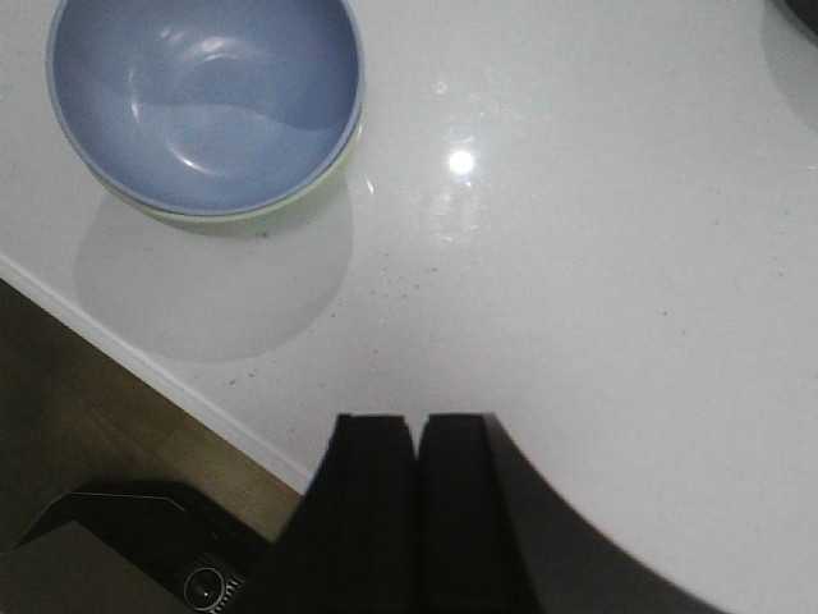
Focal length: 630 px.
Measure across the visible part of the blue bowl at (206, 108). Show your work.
True span ≈ 13.0 cm
Edge pixels: (54, 108), (359, 108)
Apparent span = 359 − 54 = 305 px
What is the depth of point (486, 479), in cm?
9.4
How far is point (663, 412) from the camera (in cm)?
30.4
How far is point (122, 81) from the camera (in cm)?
31.4
